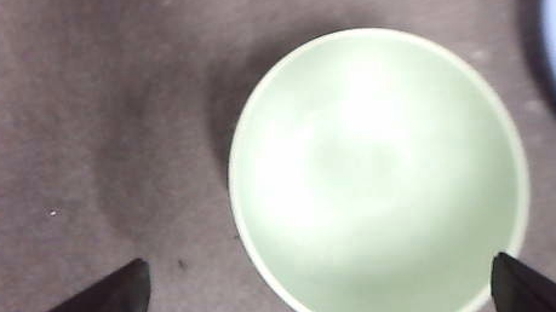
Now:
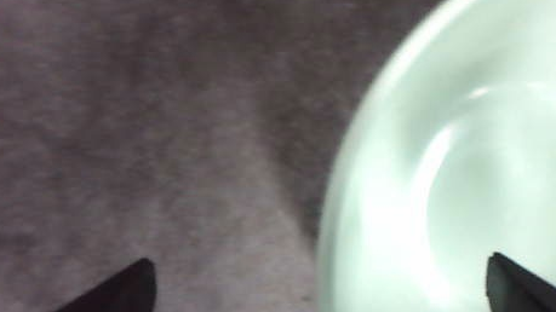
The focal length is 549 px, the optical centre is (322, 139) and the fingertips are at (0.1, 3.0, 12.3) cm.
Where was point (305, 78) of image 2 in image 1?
[231, 113]
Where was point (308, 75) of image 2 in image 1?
[233, 112]
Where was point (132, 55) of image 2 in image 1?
[138, 103]
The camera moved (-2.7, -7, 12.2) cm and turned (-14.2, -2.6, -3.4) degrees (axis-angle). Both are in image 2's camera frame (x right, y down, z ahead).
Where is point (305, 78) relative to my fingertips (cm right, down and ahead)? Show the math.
Match in image 1: (231, 113)
Lens distortion: small
Corrected for the turn = (231, 113) rotated by (14.2, 2.6, 3.4) degrees = (259, -32)
Shift in y = -32 - 78 = -110 px
Pixels from centre = -32 - 139 = -171 px
Depth = (focal length * move down - pixels from centre * move ahead) / shift = (549 * (-7) - (-171) * 12.2) / (-110) = (-3843 - (-2086.2)) / (-110) = -1756.8 / (-110) = 16.0 cm
Right of the camera = (x - centre x) * depth / focal length = (305 - 322) * 16.0 / 549 = -0.5 cm
Down from the camera = (y - centre y) * depth / focal length = (78 - 139) * 16.0 / 549 = -1.8 cm
From the fingertips = (right, down, depth) - fingertips = (-0.5, -1.8, 16.0) - (0.1, 3.0, 12.3) = (-0.6, -4.8, 3.7) cm
If I closed now, would that point be between the fingertips? no
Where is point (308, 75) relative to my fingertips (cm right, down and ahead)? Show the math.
Match in image 1: (233, 112)
Lens distortion: small
Corrected for the turn = (233, 112) rotated by (14.2, 2.6, 3.4) degrees = (261, -33)
Shift in y = -33 - 75 = -108 px
Pixels from centre = -33 - 139 = -172 px
Depth = (focal length * move down - pixels from centre * move ahead) / shift = (549 * (-7) - (-172) * 12.2) / (-108) = (-3843 - (-2098.4)) / (-108) = -1744.6 / (-108) = 16.2 cm
Right of the camera = (x - centre x) * depth / focal length = (308 - 322) * 16.2 / 549 = -0.4 cm
Down from the camera = (y - centre y) * depth / focal length = (75 - 139) * 16.2 / 549 = -1.9 cm
From the fingertips = (right, down, depth) - fingertips = (-0.4, -1.9, 16.2) - (0.1, 3.0, 12.3) = (-0.5, -4.9, 3.9) cm
If I closed now, would that point be between the fingertips? no
